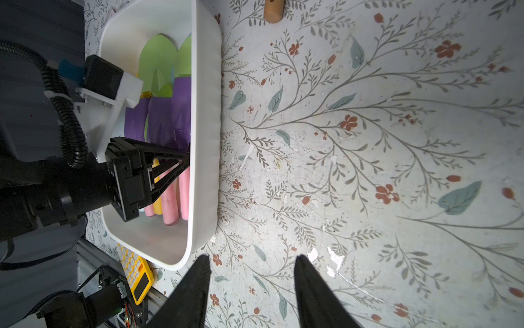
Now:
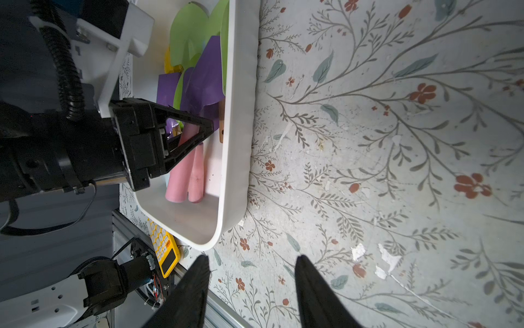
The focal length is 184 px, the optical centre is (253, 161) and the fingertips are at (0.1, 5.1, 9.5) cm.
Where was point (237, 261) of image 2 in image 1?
[211, 277]
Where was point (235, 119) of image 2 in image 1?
[201, 145]
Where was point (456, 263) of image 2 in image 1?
[382, 256]
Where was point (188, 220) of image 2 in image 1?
[160, 241]
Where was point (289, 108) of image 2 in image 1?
[251, 132]
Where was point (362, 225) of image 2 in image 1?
[314, 232]
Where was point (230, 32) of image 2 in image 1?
[193, 74]
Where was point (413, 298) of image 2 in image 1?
[355, 290]
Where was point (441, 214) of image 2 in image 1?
[369, 218]
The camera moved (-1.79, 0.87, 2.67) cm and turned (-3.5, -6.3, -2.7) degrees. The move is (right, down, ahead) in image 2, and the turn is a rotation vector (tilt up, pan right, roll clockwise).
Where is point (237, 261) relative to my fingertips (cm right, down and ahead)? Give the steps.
Same point in image 1: (211, 277)
Lens distortion: small
With the camera's turn undone = (211, 277) rotated by (3.5, 6.3, 2.7) degrees = (228, 258)
Shift in x = 228 - 237 = -9 px, too small to triangulate
Depth by eye: about 29.2 cm
Right of the camera: about -2.5 cm
Down from the camera: about 14.9 cm
Offset = (right, down, depth) - fingertips = (-2.5, 14.9, 29.2) - (0.1, 5.1, 9.5) = (-2.6, 9.8, 19.7) cm
Between the fingers? no
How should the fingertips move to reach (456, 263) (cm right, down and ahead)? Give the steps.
Same point in image 1: (382, 256)
Lens distortion: small
With the camera's turn undone = (382, 256) rotated by (3.5, 6.3, 2.7) degrees = (405, 256)
Shift in x = 405 - 456 = -51 px
Pixels from centre = 405 - 253 = 152 px
Depth = (focal length * move right - pixels from centre * move ahead) / shift = (184 * (-1.79) - 152 * 2.67) / (-51) = (-329.36 - 405.84) / (-51) = -735.2 / (-51) = 14.4 cm
Right of the camera: about 15.9 cm
Down from the camera: about 7.5 cm
Offset = (right, down, depth) - fingertips = (15.9, 7.5, 14.4) - (0.1, 5.1, 9.5) = (15.8, 2.4, 4.9) cm
Between the fingers? no
